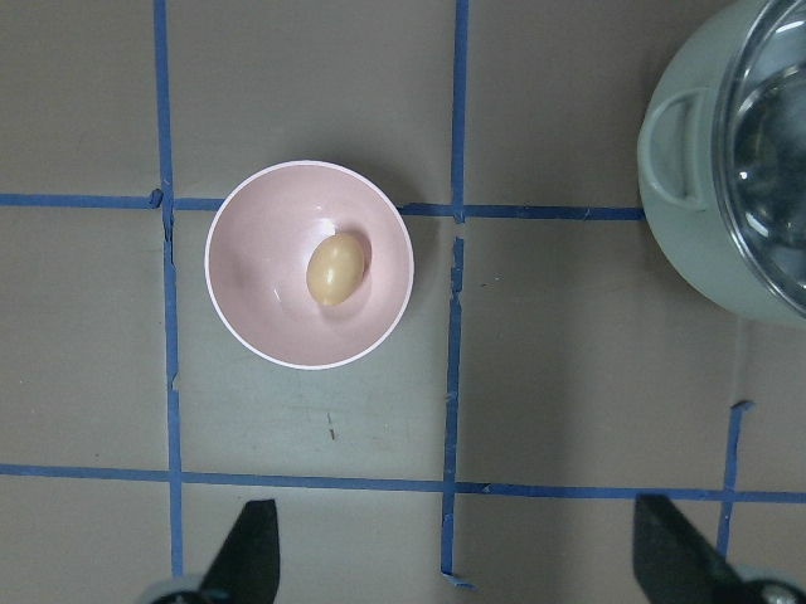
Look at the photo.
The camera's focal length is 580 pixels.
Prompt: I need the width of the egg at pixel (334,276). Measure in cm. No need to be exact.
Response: It measures about 4 centimeters.

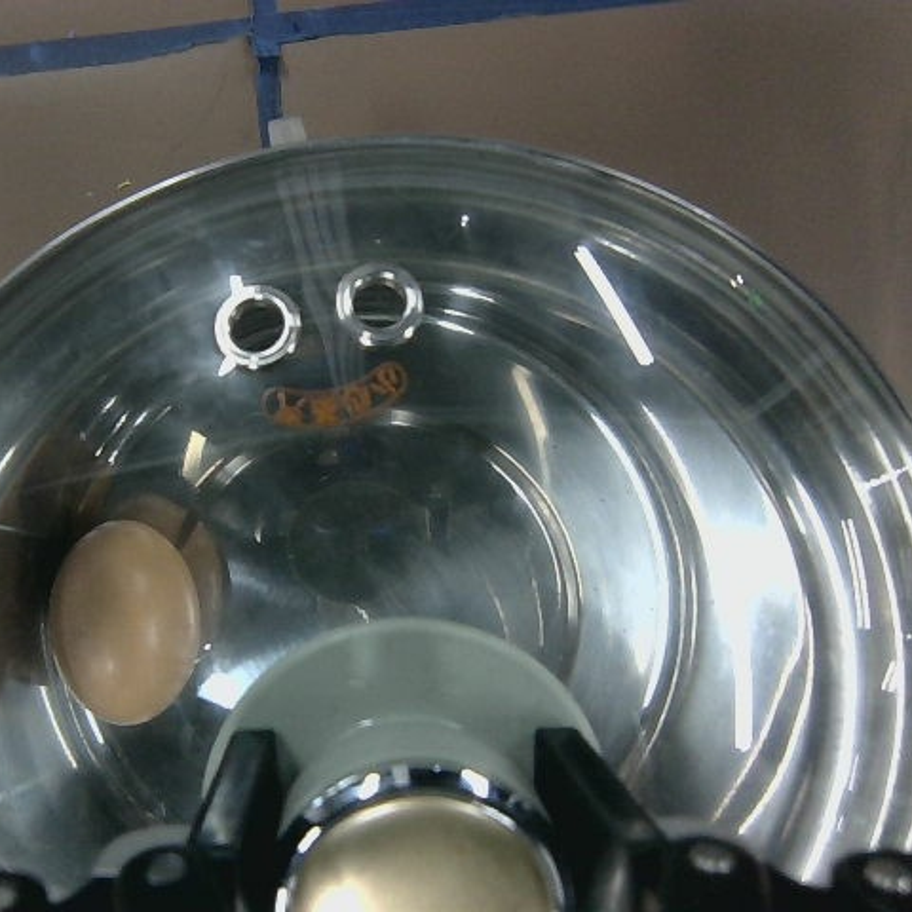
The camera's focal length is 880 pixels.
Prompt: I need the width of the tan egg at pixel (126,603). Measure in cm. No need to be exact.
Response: It measures about 4 centimeters.

